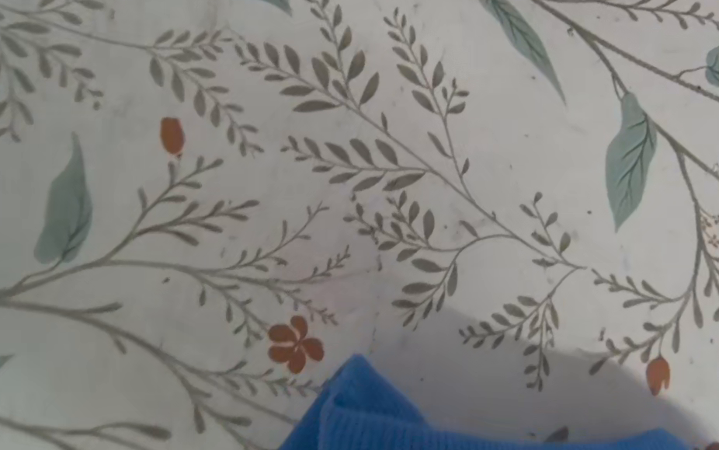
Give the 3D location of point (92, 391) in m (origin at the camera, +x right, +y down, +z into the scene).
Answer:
(-0.069, 0.041, 0.139)

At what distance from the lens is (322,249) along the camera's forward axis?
5.83 inches

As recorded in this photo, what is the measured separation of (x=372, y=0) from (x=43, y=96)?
95mm

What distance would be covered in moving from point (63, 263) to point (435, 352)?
4.00 inches

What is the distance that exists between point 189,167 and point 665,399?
150 mm

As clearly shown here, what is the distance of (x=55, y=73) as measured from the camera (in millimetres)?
155

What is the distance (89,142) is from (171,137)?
2.1cm

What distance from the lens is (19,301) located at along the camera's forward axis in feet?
0.468

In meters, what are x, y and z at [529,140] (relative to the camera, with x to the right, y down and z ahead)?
(0.052, -0.023, 0.157)

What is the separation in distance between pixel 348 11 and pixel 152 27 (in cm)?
5.5

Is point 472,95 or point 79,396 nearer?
point 79,396

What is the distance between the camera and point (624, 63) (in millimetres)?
164

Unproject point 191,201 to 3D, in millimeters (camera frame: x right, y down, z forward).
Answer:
(-46, -5, 150)

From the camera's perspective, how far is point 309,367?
0.142m

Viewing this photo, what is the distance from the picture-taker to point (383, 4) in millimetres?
164

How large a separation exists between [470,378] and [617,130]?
8.5cm

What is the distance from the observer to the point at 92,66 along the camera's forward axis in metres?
0.156

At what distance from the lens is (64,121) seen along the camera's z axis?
152 millimetres

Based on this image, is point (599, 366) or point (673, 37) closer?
point (599, 366)

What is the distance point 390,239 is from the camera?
149 mm
